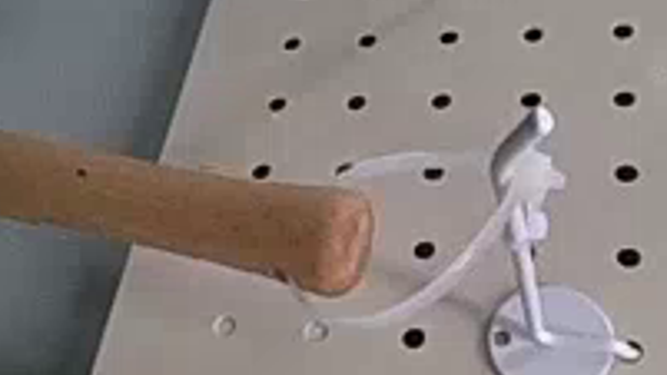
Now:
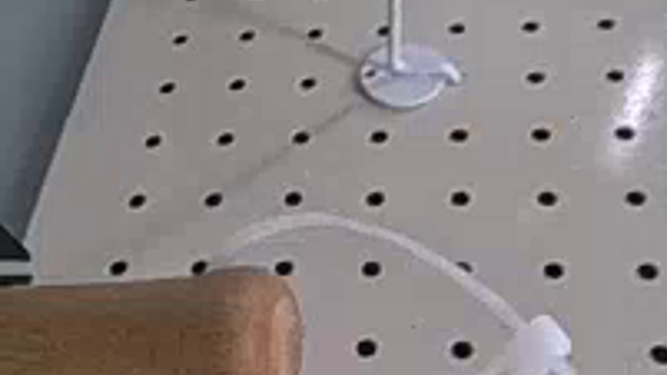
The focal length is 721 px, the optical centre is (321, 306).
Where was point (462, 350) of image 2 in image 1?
[627, 173]
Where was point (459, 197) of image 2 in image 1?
[621, 30]
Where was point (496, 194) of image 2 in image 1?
[662, 27]
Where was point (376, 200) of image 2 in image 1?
[534, 36]
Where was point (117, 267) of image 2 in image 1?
[276, 103]
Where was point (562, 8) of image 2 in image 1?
out of view
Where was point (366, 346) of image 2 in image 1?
hidden
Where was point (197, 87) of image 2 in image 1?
out of view
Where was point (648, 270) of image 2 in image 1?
out of view
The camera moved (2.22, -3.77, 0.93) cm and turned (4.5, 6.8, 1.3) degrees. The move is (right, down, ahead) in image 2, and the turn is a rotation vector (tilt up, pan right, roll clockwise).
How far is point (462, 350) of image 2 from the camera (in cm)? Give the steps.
Same point in image 1: (627, 173)
Lens distortion: small
Corrected for the turn = (627, 173) rotated by (-4.5, -6.8, -1.3) degrees = (525, 230)
Parallax in y = 230 - 350 = -120 px
Pixels from centre = 230 - 306 = -76 px
Depth = (focal length * move down - pixels from centre * move ahead) / parallax = (721 * (-3.77) - (-76) * 0.93) / (-120) = (-2718.17 - (-70.68)) / (-120) = -2647.49 / (-120) = 22.1 cm
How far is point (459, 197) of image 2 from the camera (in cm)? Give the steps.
Same point in image 1: (621, 30)
Lens distortion: small
Corrected for the turn = (621, 30) rotated by (-4.5, -6.8, -1.3) degrees = (513, 97)
Parallax in y = 97 - 197 = -100 px
Pixels from centre = 97 - 306 = -209 px
Depth = (focal length * move down - pixels from centre * move ahead) / parallax = (721 * (-3.77) - (-209) * 0.93) / (-100) = (-2718.17 - (-194.37)) / (-100) = -2523.8 / (-100) = 25.2 cm
